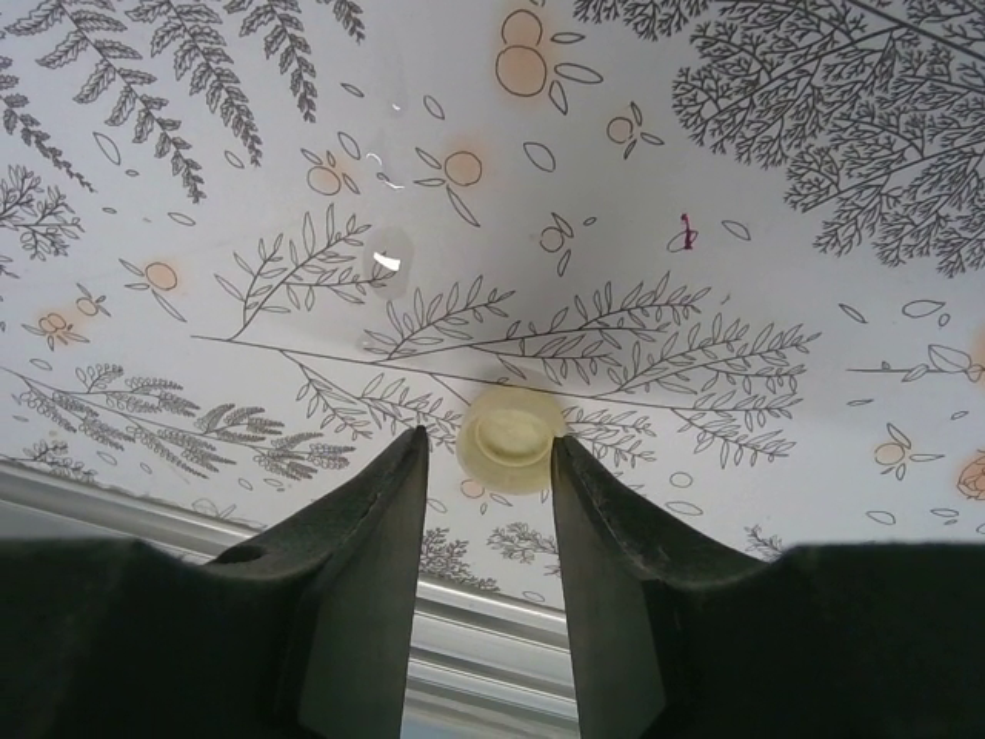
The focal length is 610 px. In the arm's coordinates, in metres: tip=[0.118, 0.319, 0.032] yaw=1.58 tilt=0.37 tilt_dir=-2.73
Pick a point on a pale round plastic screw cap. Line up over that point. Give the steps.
Pale round plastic screw cap: pixel (511, 424)
Spot straight below the gripper: (501, 394)
Error right in the picture ≈ 0.003 m
Error up in the picture ≈ -0.009 m
Picture right, in the arm's axes = (cos(yaw), sin(yaw)) = (cos(1.58), sin(1.58)) = (-0.009, 1.000)
Picture up, in the arm's axes = (-sin(yaw), cos(yaw)) = (-1.000, -0.009)
Move = error right × picture right + error up × picture up = 0.003 × (-0.009, 1.000) + (-0.009) × (-1.000, -0.009) = (0.009, 0.003) m
Goal = tip + move = (0.118, 0.319) + (0.009, 0.003) = (0.127, 0.322) m
Length of the move = √(0.009² + 0.003²) = 0.009 m
Lined up to begin with (within 0.02 m)? 0.009 < 0.02, so yes
